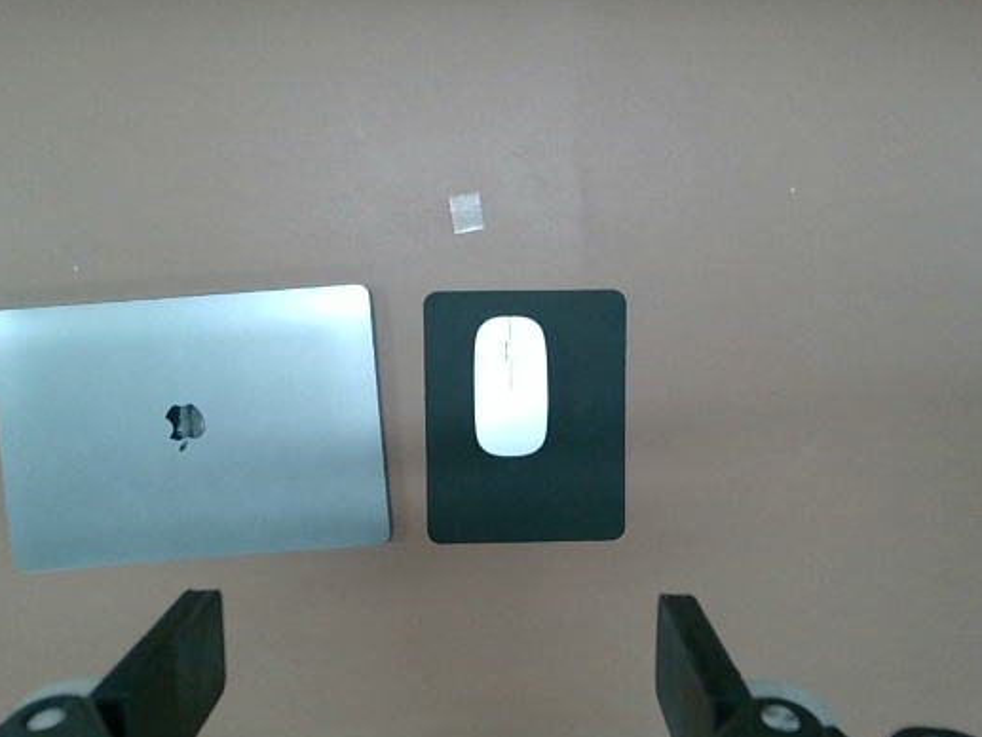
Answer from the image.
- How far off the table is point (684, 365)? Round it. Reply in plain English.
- Relative to the table, the height of point (684, 365) is 0 inches.
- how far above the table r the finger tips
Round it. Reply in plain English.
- To bring its tips level with the table, the hand must descend 17 inches.
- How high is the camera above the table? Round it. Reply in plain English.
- The camera is 23 inches above the table.
